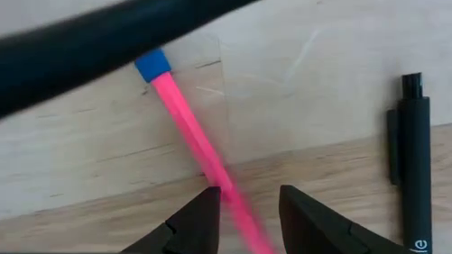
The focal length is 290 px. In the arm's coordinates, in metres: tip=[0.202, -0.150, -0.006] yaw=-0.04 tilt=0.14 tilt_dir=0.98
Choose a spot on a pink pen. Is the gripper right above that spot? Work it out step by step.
Pink pen: pixel (206, 156)
Spot straight below the gripper: (248, 190)
Gap right in the image ≈ -0.017 m
Gap up in the image ≈ 0.015 m
Image right, in the arm's axes = (cos(yaw), sin(yaw)) = (cos(-0.04), sin(-0.04)) = (0.999, -0.040)
Image up, in the arm's axes = (-sin(yaw), cos(yaw)) = (0.040, 0.999)
Move = gap right * image right + gap up * image up = -0.017 * (0.999, -0.040) + 0.015 * (0.040, 0.999) = (-0.016, 0.016) m
Target = tip + move = (0.202, -0.150) + (-0.016, 0.016) = (0.186, -0.134) m
Length of the move = sqrt((-0.016)^2 + 0.016^2) = 0.023 m
Lined up (within 0.02 m)? 0.023 >= 0.02, so no
